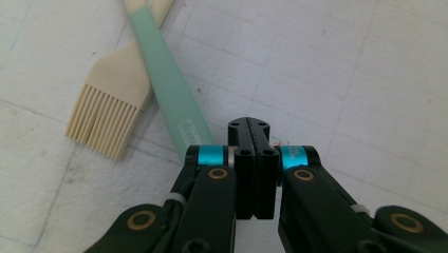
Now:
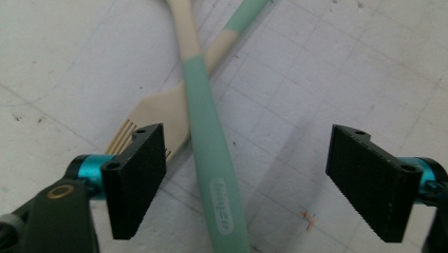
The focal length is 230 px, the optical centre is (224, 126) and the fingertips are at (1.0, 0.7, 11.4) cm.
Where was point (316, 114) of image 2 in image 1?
[272, 47]
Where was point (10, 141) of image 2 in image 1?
out of view
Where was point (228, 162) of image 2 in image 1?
[194, 105]
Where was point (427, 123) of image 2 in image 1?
[376, 37]
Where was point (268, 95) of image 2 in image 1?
[224, 37]
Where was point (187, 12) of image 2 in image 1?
out of view
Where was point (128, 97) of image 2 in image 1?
[82, 65]
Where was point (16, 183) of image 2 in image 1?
out of view
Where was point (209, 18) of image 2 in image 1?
out of view
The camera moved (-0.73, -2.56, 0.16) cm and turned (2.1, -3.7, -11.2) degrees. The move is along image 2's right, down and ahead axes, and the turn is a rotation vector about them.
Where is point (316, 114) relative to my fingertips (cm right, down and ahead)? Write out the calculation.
Same point in image 1: (272, 47)
Lens distortion: small
Without the rotation = (272, 47) rotated by (-2.1, 3.7, 11.2) degrees = (301, 67)
Disparity in y = 67 − 114 = -47 px
Pixels from centre = 67 − 126 = -59 px
Depth = (focal length × move down − pixels from centre × move ahead) / disparity = (230 × (-2.56) − (-59) × 0.16) / (-47) = (-588.8 − (-9.44)) / (-47) = -579.36 / (-47) = 12.3 cm
Right of the camera = (x − centre x) × depth / focal length = (316 − 224) × 12.3 / 230 = 4.9 cm
Down from the camera = (y − centre y) × depth / focal length = (114 − 126) × 12.3 / 230 = -0.6 cm
Offset = (right, down, depth) − fingertips = (4.9, -0.6, 12.3) − (1.0, 0.7, 11.4) = (3.9, -1.3, 0.9) cm
Between the fingers? maybe
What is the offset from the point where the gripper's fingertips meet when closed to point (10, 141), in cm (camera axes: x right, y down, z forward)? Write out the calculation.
Same point in image 1: out of view, so can't triangulate
Depth by eye ≈ 12.5 cm
Right of the camera ≈ -11.8 cm
Down from the camera ≈ 0.8 cm
Offset = (right, down, depth) − fingertips = (-11.8, 0.8, 12.5) − (1.0, 0.7, 11.4) = (-12.8, 0.1, 1.1) cm
Between the fingers? no
